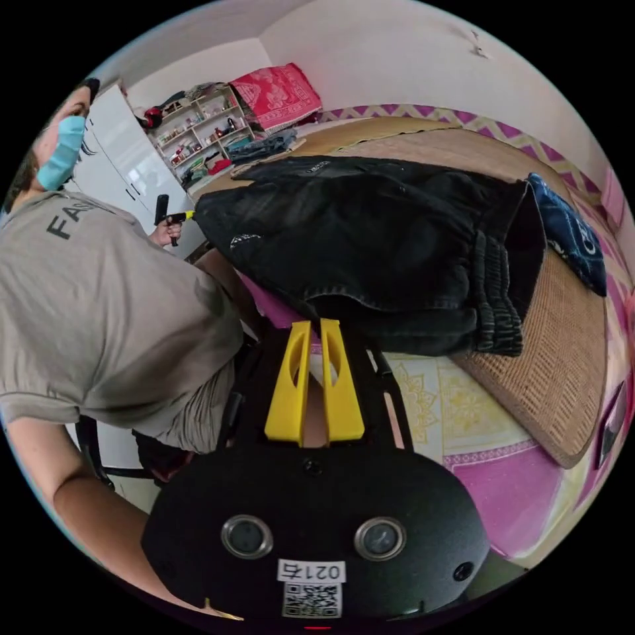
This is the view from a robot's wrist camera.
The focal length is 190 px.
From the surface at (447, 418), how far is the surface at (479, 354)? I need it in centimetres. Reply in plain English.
Approximately 11.5 cm.
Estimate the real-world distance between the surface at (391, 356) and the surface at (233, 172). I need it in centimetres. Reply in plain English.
About 176.8 cm apart.
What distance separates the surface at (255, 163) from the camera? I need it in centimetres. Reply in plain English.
About 109.8 cm from the camera.
